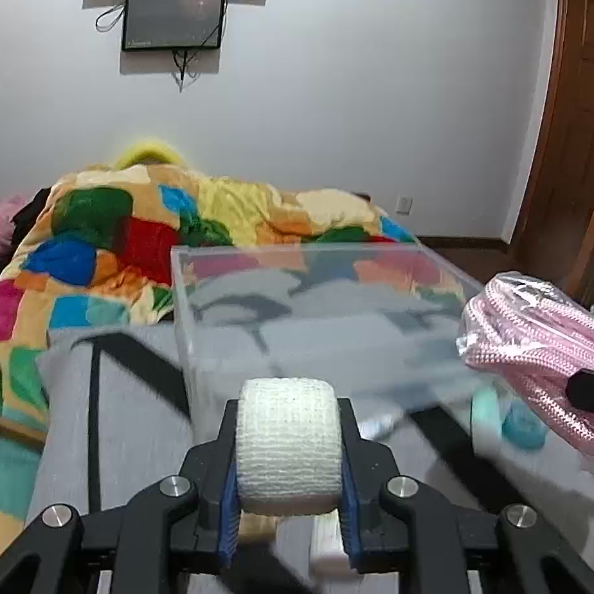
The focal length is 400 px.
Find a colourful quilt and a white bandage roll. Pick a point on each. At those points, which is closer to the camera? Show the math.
Colourful quilt: pixel (137, 258), depth ≈ 68.6 cm
White bandage roll: pixel (290, 444), depth ≈ 8.5 cm
Compare the depths: 8.5 < 68.6
Closer to the camera: white bandage roll
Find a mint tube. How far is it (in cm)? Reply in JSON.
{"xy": [483, 412], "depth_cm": 26.7}
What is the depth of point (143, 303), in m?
0.62
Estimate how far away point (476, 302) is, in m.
0.19
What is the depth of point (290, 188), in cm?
181.9
